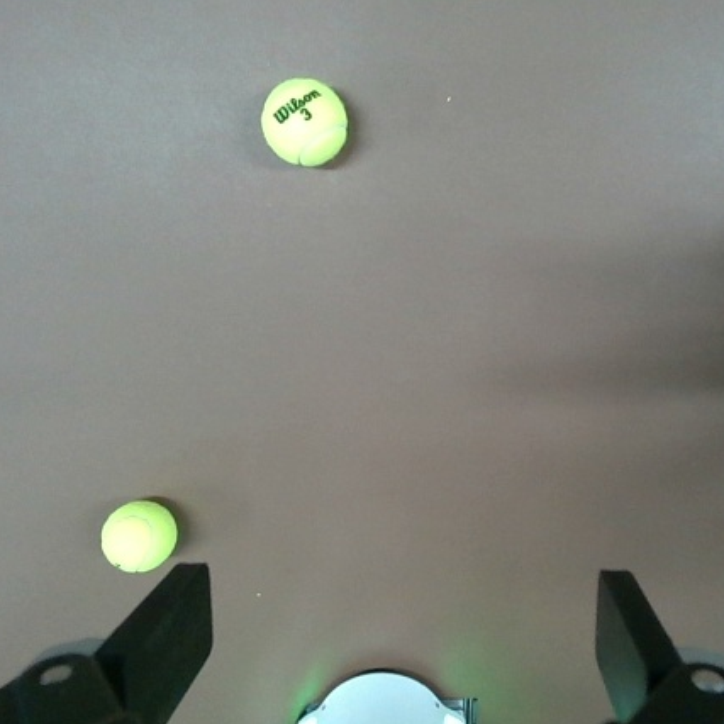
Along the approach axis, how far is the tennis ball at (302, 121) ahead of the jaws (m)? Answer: ~0.370 m
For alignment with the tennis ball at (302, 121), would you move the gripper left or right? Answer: Left
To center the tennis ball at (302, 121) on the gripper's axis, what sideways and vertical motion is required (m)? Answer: Left: 0.103 m, then up: 0.216 m
